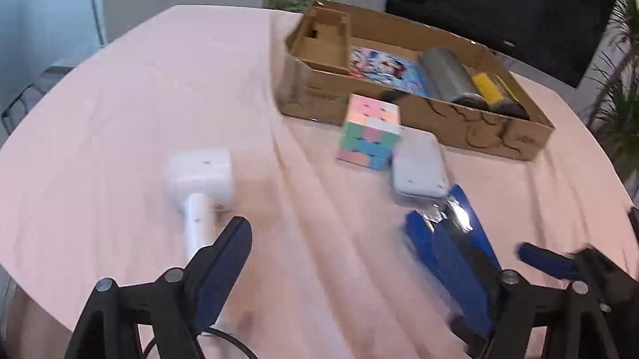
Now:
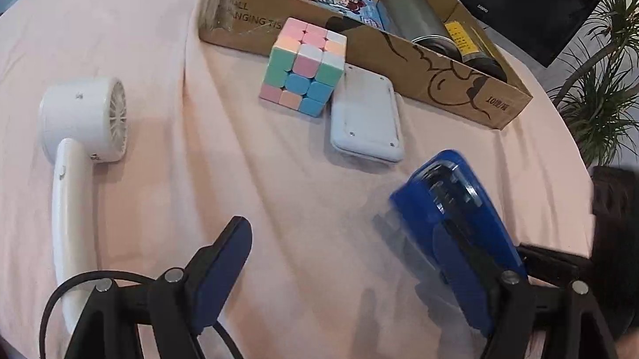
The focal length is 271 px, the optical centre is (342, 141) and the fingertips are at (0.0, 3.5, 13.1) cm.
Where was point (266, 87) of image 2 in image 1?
[341, 151]
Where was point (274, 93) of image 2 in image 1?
[348, 155]
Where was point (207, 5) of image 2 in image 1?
[280, 83]
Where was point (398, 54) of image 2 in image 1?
[439, 113]
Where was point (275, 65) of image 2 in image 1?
[348, 134]
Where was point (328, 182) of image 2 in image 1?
[397, 220]
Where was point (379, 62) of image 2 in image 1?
[424, 121]
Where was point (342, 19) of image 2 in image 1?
[393, 92]
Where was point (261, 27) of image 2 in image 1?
[331, 102]
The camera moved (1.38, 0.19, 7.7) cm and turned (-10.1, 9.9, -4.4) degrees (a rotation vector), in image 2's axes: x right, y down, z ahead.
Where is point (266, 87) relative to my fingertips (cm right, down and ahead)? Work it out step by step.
In image 1: (341, 151)
Lens distortion: too large to triangulate
Depth ≈ 22.3 cm
Right of the camera ≈ -6.6 cm
Down from the camera ≈ -4.7 cm
From the fingertips = (right, down, depth) - fingertips = (-6.6, -4.7, 22.3) - (0.0, 3.5, 13.1) = (-6.6, -8.2, 9.2) cm
If I closed now, would that point be between the fingertips? no
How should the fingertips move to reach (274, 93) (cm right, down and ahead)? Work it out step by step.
In image 1: (348, 155)
Lens distortion: too large to triangulate
Depth ≈ 22.8 cm
Right of the camera ≈ -5.9 cm
Down from the camera ≈ -4.2 cm
From the fingertips = (right, down, depth) - fingertips = (-5.9, -4.2, 22.8) - (0.0, 3.5, 13.1) = (-5.9, -7.7, 9.7) cm
If I closed now, would that point be between the fingertips? no
